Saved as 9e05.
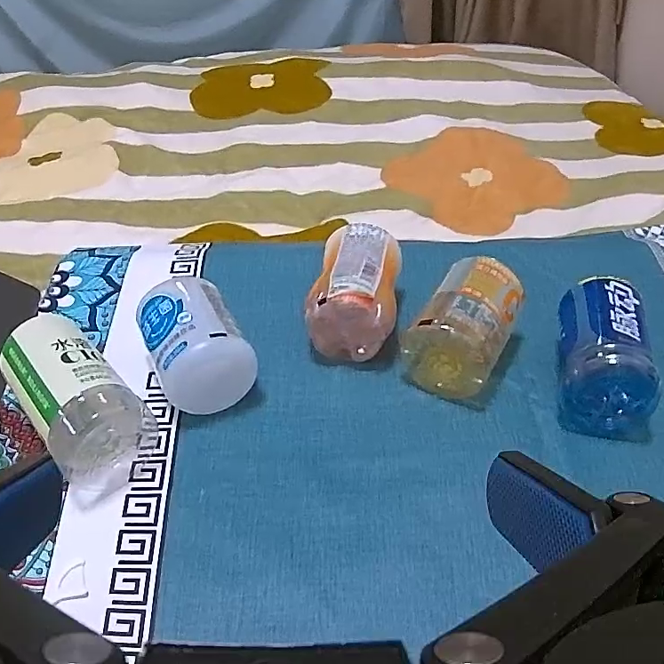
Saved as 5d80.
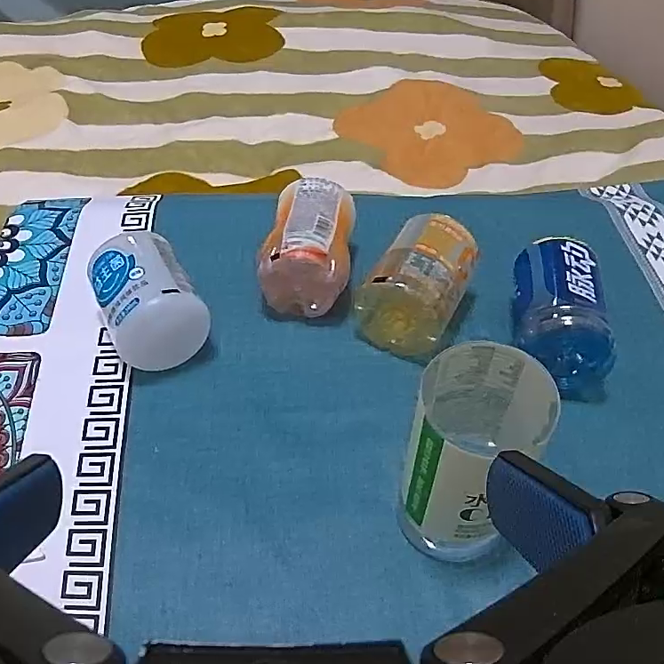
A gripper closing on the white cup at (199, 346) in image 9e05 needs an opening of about 5.6cm.
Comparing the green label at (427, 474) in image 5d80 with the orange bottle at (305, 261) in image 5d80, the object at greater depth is the orange bottle.
